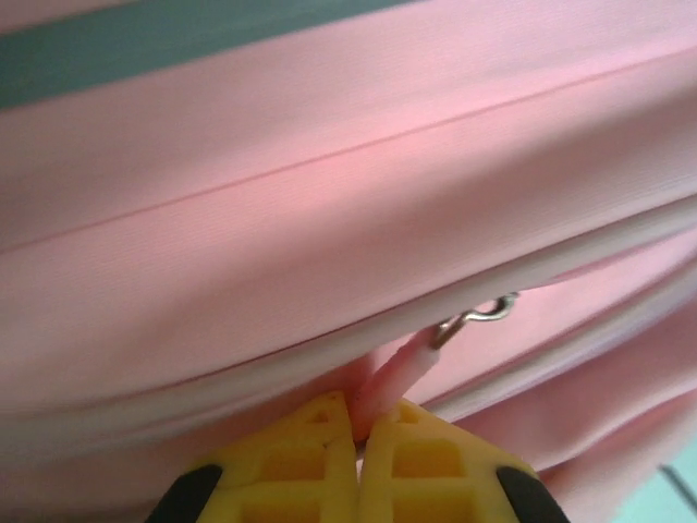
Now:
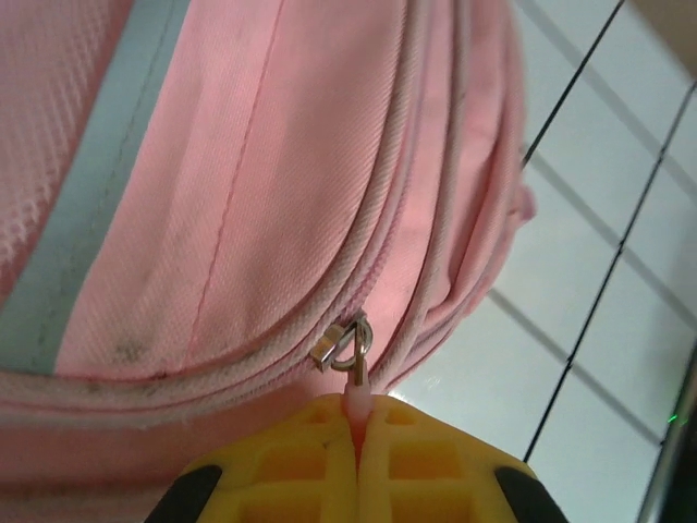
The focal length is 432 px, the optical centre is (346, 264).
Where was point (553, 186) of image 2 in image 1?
out of view
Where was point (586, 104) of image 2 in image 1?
out of view
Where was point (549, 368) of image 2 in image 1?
out of view
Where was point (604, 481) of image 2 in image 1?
out of view
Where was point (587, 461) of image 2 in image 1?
out of view
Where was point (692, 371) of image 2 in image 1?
out of view
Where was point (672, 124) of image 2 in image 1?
out of view
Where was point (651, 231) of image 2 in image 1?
out of view
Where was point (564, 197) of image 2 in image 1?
out of view
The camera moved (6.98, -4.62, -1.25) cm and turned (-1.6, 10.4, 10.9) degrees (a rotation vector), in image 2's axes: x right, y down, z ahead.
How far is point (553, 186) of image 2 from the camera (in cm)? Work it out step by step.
Match in image 1: out of view, so can't triangulate
Depth by eye ≈ 29.5 cm
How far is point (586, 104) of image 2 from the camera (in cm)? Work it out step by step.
Match in image 1: out of view, so can't triangulate
Depth by eye ≈ 32.0 cm
